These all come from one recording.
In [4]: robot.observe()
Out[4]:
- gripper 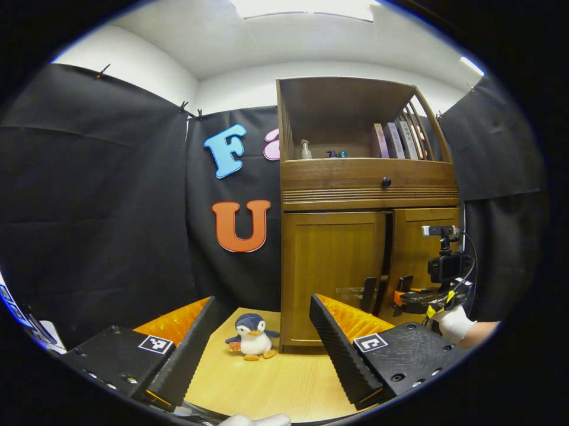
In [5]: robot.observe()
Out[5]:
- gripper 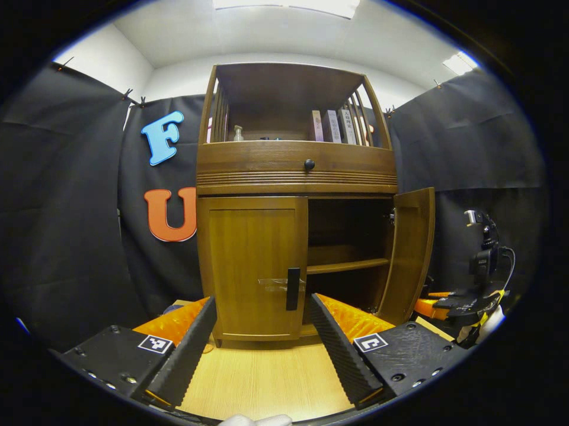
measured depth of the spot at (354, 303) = 65.4 centimetres
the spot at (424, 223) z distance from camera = 35.3 centimetres
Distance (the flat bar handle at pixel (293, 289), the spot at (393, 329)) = 41.2 centimetres
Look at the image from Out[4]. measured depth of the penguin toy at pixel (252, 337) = 49.7 centimetres
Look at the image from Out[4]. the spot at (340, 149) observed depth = 85.5 centimetres
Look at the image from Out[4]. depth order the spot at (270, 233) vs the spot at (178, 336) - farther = the spot at (270, 233)
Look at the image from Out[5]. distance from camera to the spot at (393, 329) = 7.1 centimetres
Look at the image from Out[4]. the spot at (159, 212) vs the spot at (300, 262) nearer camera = the spot at (300, 262)
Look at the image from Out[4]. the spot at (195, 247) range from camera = 96.4 centimetres
